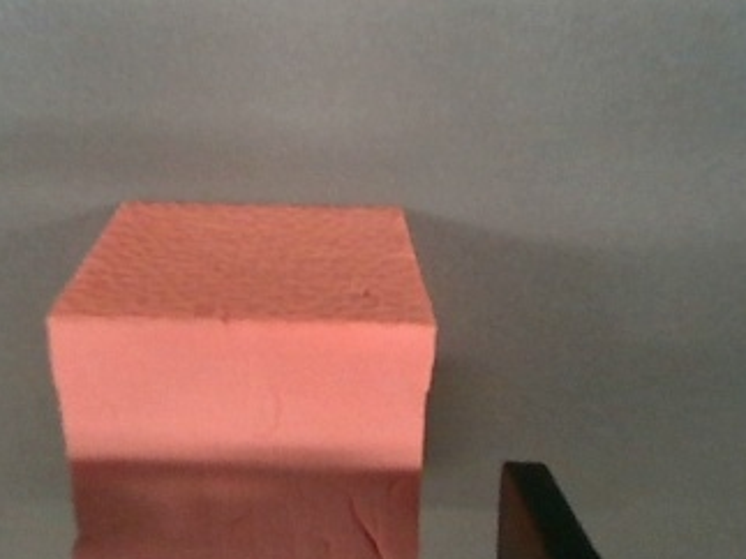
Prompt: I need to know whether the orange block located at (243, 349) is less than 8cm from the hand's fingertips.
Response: Yes

